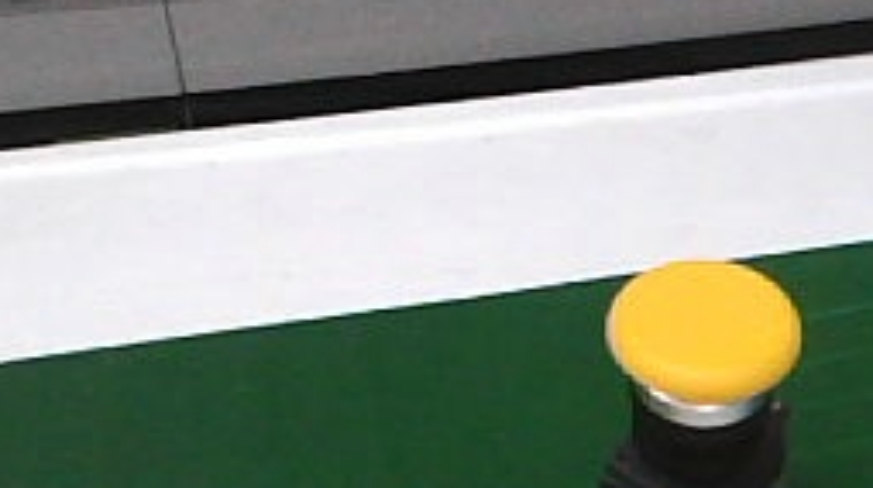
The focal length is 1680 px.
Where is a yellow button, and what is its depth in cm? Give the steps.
Position in the image: (706, 331)
Opposite edges: (606, 333), (799, 333)
Apparent size = 799 - 606 = 193 px
Actual size ~ 3.6 cm
Depth = focal length * actual size / apparent size = 1680 * 3.6 / 193 = 31.3 cm
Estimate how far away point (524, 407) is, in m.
0.414
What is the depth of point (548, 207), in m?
0.574
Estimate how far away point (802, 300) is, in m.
0.443
